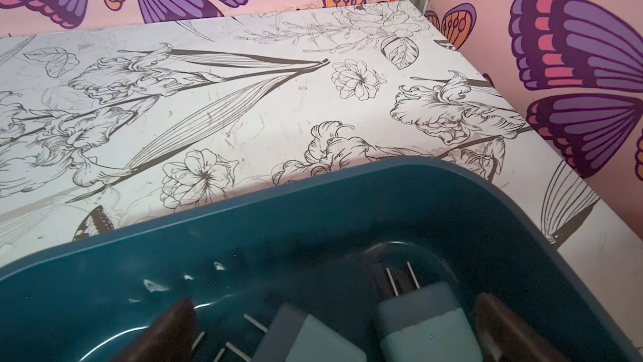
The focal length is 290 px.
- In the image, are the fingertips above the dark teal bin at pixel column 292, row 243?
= no
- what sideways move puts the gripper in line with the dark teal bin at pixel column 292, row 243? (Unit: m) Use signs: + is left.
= +0.026
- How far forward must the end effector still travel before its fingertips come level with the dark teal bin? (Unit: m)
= 0.059
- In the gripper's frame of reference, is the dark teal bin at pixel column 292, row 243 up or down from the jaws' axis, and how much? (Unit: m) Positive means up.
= -0.027
